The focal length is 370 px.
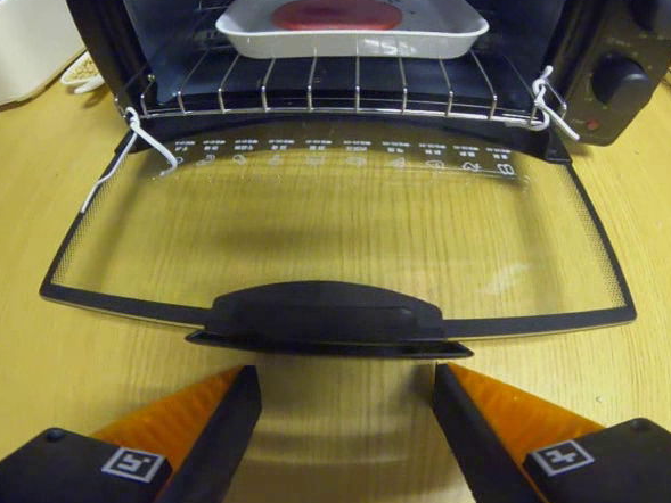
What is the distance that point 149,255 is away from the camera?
19.1 cm

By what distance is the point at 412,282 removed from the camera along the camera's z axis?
17.3cm

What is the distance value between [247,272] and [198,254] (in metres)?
0.032

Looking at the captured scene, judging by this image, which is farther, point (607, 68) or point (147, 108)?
point (147, 108)

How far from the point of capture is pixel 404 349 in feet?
0.518

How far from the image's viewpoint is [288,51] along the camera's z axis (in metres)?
0.167

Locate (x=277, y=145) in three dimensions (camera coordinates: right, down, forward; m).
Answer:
(-0.037, -0.076, 0.222)

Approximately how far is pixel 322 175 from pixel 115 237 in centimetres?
13.4

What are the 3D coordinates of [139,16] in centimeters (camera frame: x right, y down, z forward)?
(-11.9, -15.5, 15.4)

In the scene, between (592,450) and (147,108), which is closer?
(592,450)

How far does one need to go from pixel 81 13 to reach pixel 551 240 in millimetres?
300

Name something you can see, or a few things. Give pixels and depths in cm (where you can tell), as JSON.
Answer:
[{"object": "box", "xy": [18, 38]}, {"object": "door", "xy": [338, 240], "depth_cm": 19.0}, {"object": "toaster oven", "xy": [362, 18]}, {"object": "rack", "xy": [338, 91], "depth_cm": 18.3}]

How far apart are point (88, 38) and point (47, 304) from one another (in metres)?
0.184

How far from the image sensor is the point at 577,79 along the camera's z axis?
0.149m

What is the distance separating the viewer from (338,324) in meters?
0.159

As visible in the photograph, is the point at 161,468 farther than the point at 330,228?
No

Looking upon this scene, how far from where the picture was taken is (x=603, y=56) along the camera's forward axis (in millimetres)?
132

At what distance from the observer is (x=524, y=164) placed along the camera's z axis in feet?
0.677
